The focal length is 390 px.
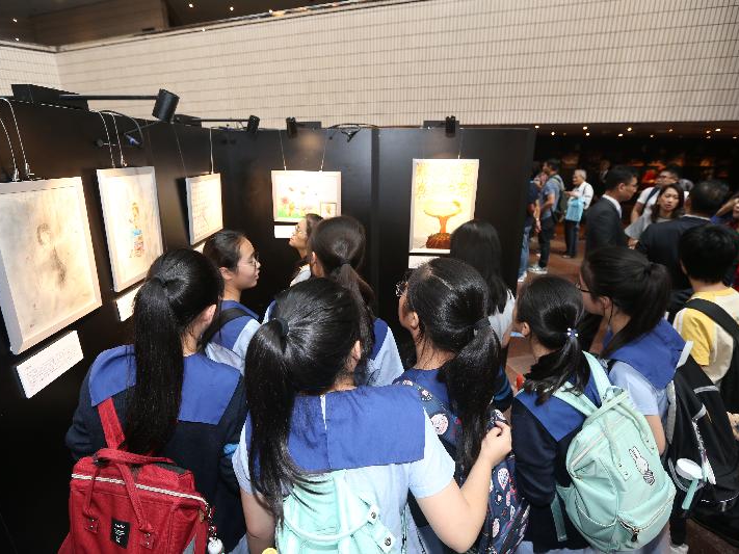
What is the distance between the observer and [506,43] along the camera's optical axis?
5.93 m

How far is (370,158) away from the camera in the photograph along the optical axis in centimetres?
410

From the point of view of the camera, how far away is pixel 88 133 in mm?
2138

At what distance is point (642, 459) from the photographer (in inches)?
49.9

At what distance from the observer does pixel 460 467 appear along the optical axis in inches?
48.1

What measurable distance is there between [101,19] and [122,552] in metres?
12.3

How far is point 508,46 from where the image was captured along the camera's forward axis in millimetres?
5944

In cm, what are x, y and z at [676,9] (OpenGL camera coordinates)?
(419, 365, -530)

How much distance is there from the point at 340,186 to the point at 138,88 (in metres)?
6.31

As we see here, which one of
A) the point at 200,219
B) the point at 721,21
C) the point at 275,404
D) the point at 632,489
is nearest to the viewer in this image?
the point at 275,404

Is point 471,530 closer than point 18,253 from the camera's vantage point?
Yes

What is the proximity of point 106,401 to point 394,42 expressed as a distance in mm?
6741

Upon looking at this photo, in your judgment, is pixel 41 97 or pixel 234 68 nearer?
pixel 41 97

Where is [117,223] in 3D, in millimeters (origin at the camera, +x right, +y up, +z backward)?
(-1493, 315, -2279)

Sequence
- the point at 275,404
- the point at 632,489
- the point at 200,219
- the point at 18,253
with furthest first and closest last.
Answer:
the point at 200,219, the point at 18,253, the point at 632,489, the point at 275,404

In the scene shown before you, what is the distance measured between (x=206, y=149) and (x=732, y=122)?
717cm

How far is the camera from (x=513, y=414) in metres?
1.36

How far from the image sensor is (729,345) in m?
1.96

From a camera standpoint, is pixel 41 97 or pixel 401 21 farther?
pixel 401 21

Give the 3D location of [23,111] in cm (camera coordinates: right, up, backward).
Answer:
(-158, 75, -175)

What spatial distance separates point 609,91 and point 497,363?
20.7 feet

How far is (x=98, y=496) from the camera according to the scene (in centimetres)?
116

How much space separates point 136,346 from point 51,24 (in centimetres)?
1298
